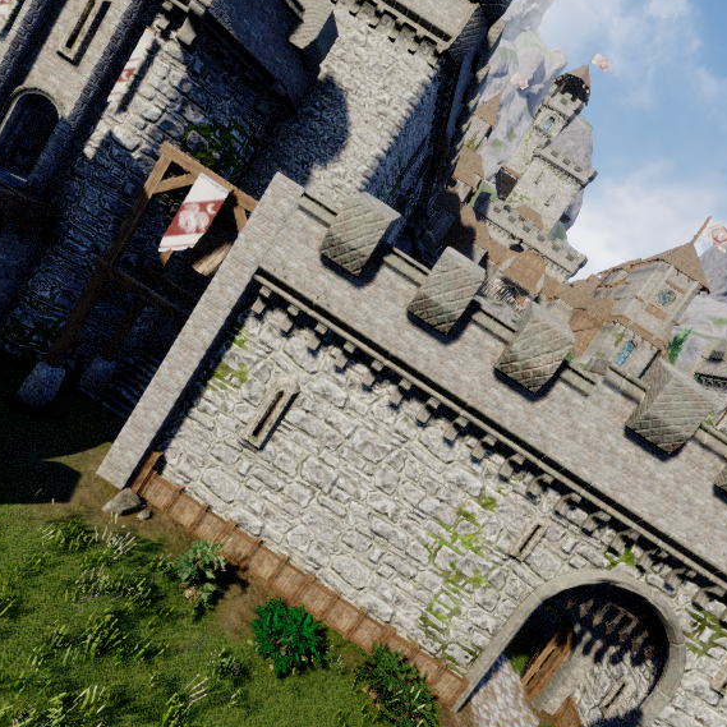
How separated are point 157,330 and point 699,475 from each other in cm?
2106

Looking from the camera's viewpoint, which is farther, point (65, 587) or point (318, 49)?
point (318, 49)

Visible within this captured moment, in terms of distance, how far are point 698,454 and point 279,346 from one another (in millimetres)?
12575

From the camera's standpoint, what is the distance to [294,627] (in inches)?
462

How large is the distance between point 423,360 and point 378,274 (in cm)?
283

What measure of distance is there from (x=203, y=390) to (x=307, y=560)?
20.8ft

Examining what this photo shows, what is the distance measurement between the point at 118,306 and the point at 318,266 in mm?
9939

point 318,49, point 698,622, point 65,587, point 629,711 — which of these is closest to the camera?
point 65,587

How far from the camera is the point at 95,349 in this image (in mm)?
17145

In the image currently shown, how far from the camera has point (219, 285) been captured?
12.2 metres

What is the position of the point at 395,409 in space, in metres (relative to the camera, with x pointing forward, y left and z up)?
(12.60, -0.99, -1.40)

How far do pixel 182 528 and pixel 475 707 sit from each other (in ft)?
37.4

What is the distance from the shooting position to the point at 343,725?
35.3 ft

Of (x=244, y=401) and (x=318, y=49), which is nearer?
(x=244, y=401)

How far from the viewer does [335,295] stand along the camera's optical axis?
1190cm

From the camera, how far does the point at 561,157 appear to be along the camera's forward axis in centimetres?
7163

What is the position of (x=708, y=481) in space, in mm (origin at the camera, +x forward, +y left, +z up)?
(11456, -9836, -3344)

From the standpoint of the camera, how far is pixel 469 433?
1247 centimetres

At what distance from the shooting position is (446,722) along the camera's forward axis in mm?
12696

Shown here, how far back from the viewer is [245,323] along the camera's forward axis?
12749 mm

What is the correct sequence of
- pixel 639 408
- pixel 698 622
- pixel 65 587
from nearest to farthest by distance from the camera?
pixel 65 587, pixel 639 408, pixel 698 622

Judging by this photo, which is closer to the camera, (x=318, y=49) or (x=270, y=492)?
(x=270, y=492)

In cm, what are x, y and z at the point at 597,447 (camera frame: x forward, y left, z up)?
(1164, -674, -242)
